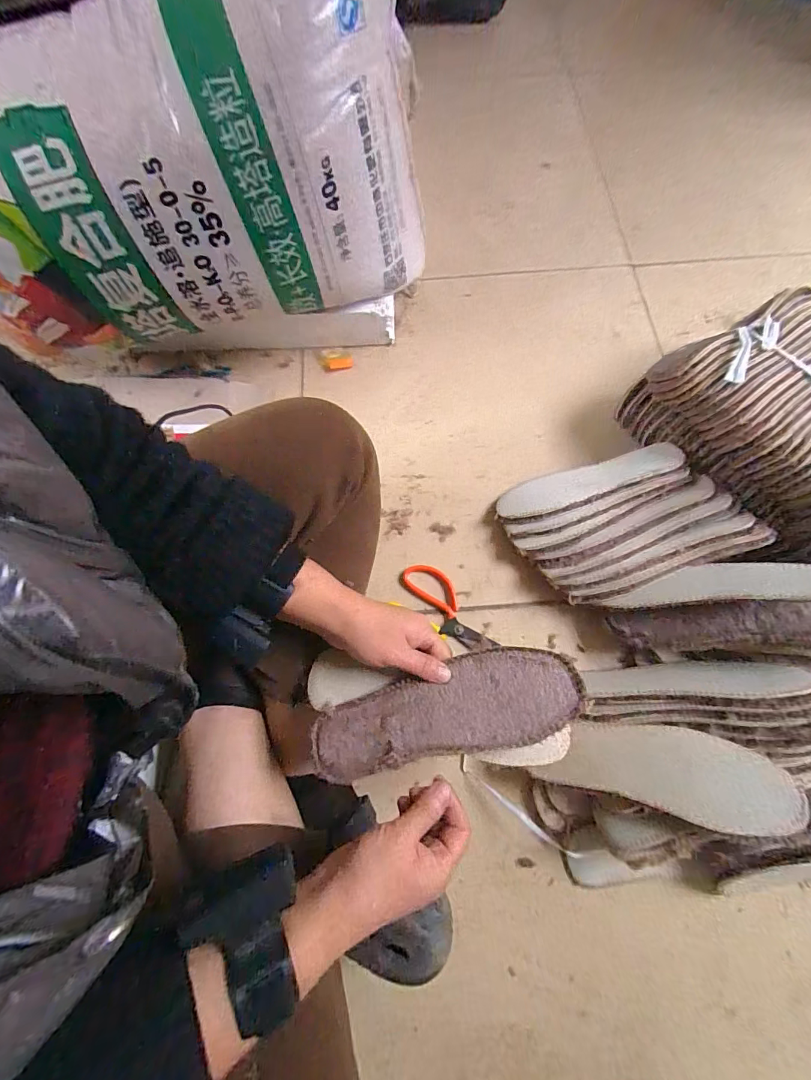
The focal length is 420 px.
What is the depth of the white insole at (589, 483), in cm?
58.3
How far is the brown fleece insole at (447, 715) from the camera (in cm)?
37.2
